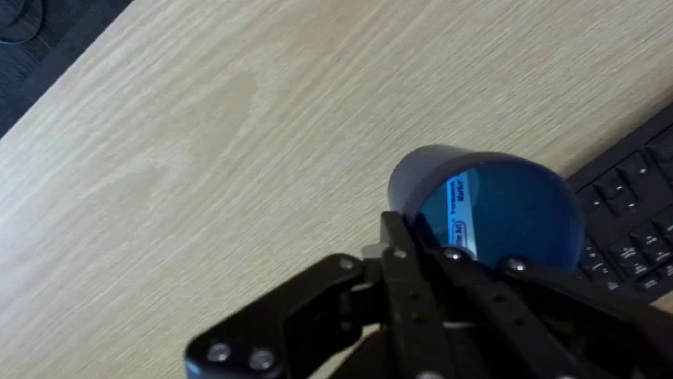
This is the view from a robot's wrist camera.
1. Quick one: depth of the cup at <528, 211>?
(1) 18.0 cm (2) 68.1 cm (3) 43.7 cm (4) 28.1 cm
1
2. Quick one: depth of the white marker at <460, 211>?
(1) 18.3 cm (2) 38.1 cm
1
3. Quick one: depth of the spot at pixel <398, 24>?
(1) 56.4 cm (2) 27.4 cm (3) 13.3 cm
2
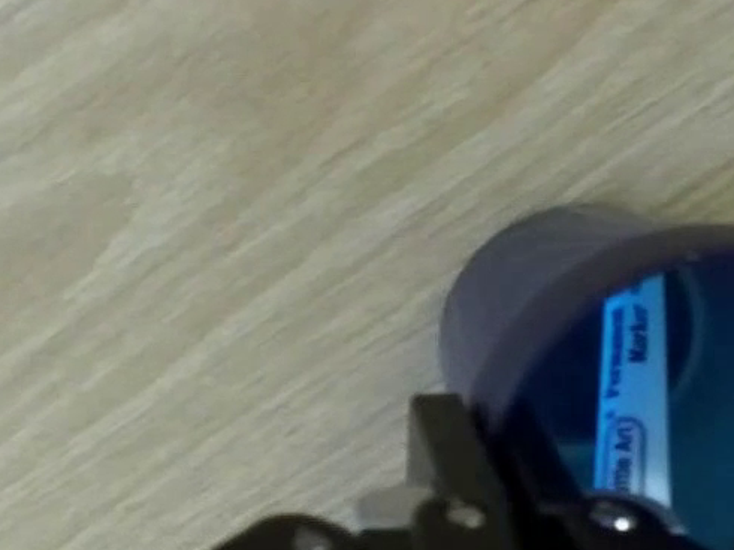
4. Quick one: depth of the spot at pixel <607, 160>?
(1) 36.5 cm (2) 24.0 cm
2
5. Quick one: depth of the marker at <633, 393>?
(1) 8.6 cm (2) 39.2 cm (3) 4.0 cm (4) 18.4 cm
4
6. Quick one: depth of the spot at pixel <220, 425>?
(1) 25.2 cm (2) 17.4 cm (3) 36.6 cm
1
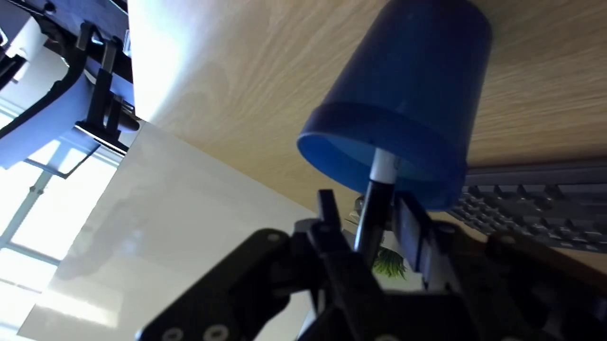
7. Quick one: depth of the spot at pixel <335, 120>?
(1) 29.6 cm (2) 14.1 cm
2
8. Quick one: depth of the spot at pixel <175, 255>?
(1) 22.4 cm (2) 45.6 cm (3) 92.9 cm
3
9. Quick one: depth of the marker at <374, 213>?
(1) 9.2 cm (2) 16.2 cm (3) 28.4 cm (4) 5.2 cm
2
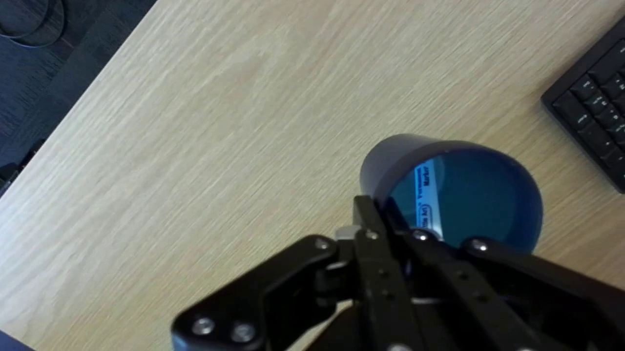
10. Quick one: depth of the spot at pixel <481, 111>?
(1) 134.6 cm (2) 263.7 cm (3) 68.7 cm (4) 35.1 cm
4
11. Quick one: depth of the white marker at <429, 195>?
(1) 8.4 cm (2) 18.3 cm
2
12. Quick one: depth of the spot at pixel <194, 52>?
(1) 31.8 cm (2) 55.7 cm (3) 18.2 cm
1
